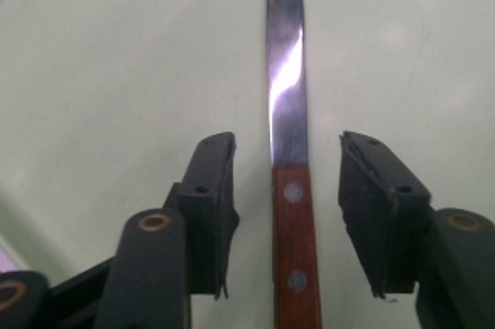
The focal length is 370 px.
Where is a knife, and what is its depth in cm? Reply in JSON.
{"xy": [298, 316], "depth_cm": 9.8}
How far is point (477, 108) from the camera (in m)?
0.14
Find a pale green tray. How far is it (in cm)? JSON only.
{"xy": [85, 63], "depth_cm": 14.7}
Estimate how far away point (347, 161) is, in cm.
9.1
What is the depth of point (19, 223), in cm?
12.8
